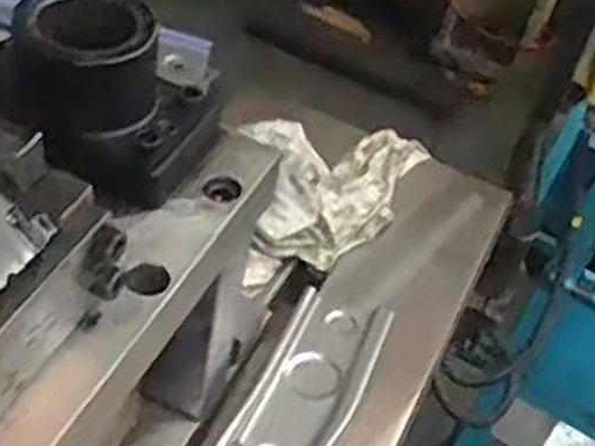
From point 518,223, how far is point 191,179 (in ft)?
1.73

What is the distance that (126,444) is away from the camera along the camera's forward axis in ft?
1.90

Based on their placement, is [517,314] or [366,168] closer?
[366,168]

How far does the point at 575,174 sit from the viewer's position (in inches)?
40.67

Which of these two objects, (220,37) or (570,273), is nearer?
(570,273)

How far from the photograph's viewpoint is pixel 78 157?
46.1cm

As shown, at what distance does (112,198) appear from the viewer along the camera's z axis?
18.24 inches

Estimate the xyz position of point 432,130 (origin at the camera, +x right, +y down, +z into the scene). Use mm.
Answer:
(370, -252, 2530)

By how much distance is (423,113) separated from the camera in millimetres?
2517

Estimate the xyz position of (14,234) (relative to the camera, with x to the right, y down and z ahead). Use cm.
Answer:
(-11.4, 0.4, 36.4)

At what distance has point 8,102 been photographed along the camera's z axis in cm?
47.2

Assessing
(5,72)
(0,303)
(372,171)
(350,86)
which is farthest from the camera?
(350,86)

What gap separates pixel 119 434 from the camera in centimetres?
58.1

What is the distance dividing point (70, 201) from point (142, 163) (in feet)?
0.23

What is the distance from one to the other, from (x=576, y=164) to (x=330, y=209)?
1.208 feet

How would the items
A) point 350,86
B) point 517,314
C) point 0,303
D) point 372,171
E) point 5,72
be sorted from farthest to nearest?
point 350,86, point 517,314, point 372,171, point 5,72, point 0,303

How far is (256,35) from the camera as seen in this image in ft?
9.08

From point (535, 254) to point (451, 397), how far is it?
174 mm

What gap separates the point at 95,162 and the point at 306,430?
27.6 centimetres

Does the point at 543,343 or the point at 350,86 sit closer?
the point at 543,343

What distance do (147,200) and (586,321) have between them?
0.68 meters

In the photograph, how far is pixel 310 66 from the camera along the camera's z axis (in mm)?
2678

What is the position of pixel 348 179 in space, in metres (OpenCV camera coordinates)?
(0.045, -0.039, 0.826)
